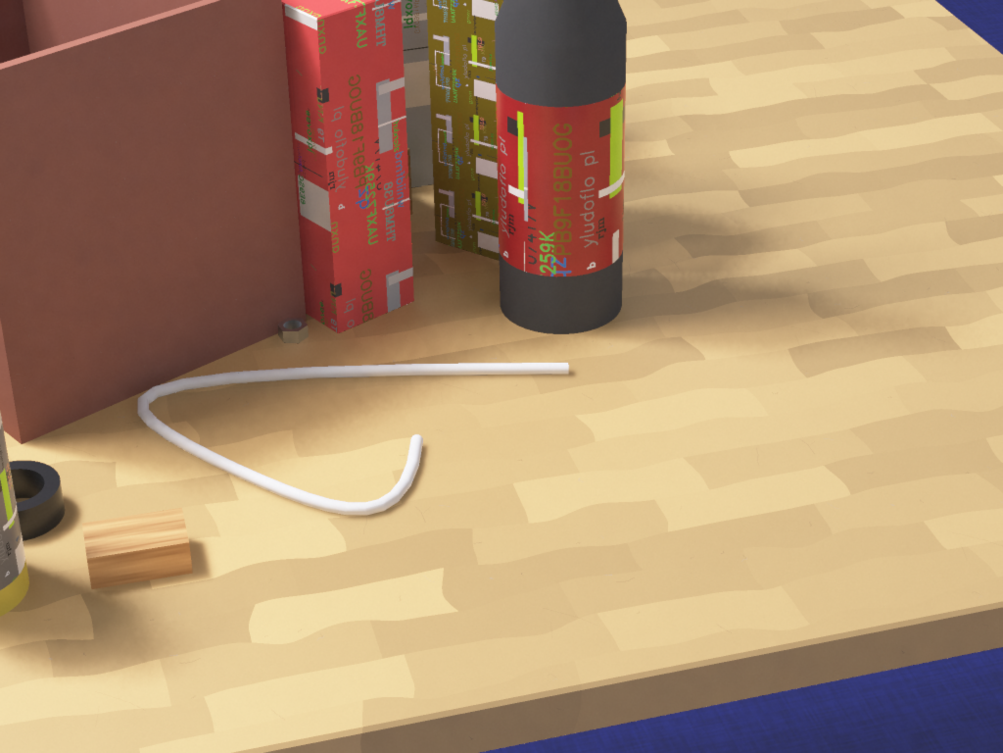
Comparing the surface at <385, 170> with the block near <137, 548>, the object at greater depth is the surface at <385, 170>.
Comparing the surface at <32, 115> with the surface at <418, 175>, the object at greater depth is the surface at <418, 175>.
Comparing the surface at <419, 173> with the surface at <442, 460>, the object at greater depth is the surface at <419, 173>.
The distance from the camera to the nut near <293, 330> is 123.7 centimetres.
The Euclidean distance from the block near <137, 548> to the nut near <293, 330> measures 24.0 centimetres.
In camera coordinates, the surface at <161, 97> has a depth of 112.4 centimetres.
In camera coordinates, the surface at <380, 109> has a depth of 119.9 centimetres.
